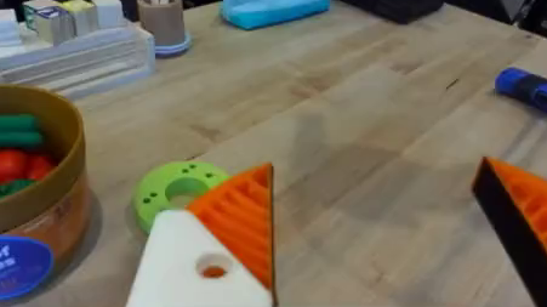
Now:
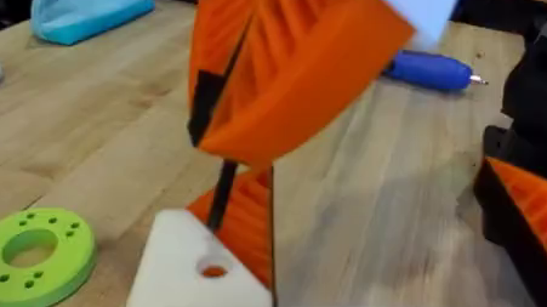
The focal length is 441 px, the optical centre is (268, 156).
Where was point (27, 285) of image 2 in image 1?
hidden
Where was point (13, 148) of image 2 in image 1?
[187, 108]
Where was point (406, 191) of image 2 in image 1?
out of view
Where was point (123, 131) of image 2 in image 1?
[279, 114]
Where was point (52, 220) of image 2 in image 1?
[208, 174]
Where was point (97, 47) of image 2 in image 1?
[270, 36]
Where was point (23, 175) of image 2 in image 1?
[191, 132]
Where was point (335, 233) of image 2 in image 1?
[467, 264]
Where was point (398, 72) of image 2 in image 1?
out of view
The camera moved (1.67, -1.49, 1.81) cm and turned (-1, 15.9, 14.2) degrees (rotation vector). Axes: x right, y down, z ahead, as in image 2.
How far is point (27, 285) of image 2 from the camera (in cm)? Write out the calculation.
In image 1: hidden, so can't triangulate
Depth ≈ 30.5 cm
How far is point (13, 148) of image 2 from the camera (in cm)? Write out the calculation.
In image 1: (187, 108)
Lens distortion: small
With the camera's turn undone = (187, 108) rotated by (1, -15.9, -14.2) degrees = (39, 135)
Shift in x = 39 - 13 = 26 px
Pixels from centre = 39 - 268 = -229 px
Depth = (focal length · move right - pixels from centre · move ahead) / shift = (441 · 1.67 - (-229) · 1.81) / 26 = (736.47 - (-414.49)) / 26 = 1150.96 / 26 = 44.3 cm
